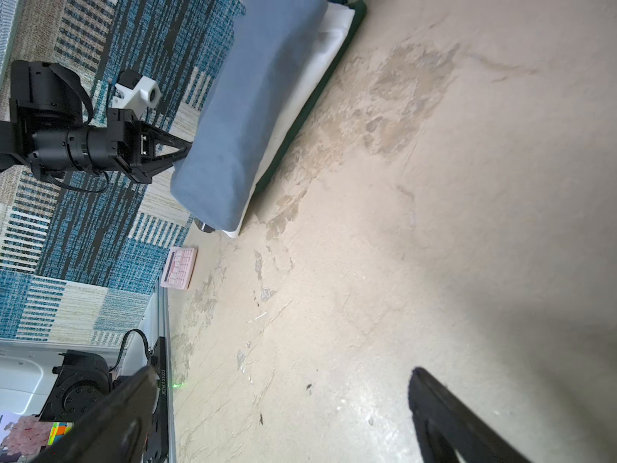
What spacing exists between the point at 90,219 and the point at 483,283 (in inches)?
27.09

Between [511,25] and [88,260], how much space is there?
2.510ft

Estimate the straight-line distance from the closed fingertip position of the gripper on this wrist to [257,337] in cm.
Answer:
17.6

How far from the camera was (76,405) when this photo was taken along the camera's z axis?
310mm

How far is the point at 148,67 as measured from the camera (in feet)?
1.526

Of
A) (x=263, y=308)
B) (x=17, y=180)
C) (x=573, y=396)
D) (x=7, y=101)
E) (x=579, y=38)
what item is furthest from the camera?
(x=17, y=180)

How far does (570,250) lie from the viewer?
0.116 meters

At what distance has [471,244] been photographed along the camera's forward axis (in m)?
0.142

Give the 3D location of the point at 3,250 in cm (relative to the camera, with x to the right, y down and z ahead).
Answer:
(-62.8, 3.8, 47.3)

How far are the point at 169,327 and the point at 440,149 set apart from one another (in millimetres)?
514

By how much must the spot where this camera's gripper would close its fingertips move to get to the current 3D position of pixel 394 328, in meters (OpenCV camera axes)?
(0.060, 0.004, 0.065)

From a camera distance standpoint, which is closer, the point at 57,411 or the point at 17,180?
the point at 57,411

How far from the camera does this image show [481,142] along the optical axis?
0.153 metres

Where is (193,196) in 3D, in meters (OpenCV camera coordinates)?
(-0.147, -0.041, 0.316)

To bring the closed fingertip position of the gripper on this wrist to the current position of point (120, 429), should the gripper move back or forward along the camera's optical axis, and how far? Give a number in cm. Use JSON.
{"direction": "back", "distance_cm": 2.4}

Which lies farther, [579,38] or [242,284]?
[242,284]

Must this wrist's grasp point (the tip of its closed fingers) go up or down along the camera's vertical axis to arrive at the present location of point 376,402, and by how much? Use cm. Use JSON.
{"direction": "down", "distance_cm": 4.2}

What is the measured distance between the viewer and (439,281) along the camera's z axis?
148 mm

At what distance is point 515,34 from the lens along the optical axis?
6.13 inches

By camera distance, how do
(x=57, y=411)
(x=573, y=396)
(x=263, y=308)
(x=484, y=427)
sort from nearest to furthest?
(x=484, y=427) → (x=573, y=396) → (x=263, y=308) → (x=57, y=411)

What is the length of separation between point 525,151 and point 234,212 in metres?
0.265

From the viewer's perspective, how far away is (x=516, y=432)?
0.112m

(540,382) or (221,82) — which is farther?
(221,82)

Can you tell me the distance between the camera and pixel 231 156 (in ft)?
0.932

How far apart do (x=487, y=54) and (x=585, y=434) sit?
17.5 centimetres

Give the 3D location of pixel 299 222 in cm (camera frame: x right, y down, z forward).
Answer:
(-1.0, -0.8, 25.6)

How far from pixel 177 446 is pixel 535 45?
0.481 m
